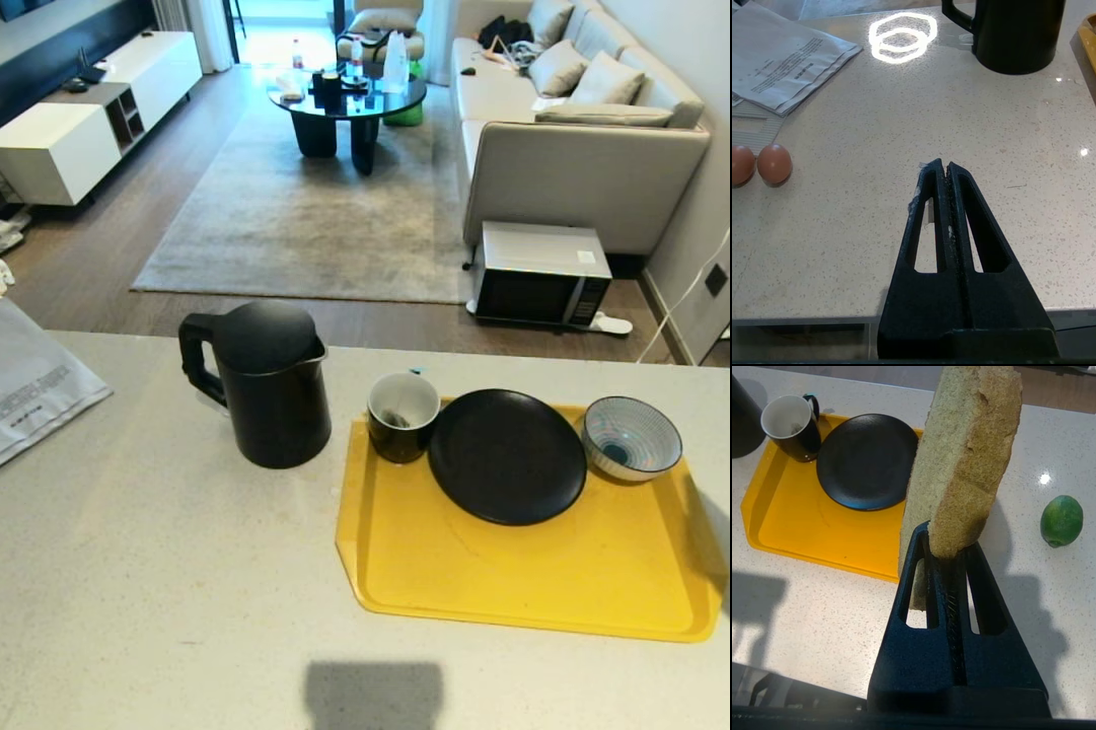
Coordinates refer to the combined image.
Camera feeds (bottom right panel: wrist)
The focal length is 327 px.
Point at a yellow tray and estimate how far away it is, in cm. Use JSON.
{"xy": [798, 528], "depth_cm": 60.3}
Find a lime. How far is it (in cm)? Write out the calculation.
Pixel: (1061, 520)
Endpoints: (1061, 495), (1061, 546)
Apparent size = 546 - 495 = 51 px
Actual size ≈ 8.3 cm
Distance = focal length × actual size / apparent size = 327 × 8.3 / 51 = 53.2 cm
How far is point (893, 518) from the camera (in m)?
0.597
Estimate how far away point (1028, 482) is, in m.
0.604
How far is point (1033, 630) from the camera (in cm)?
52.4
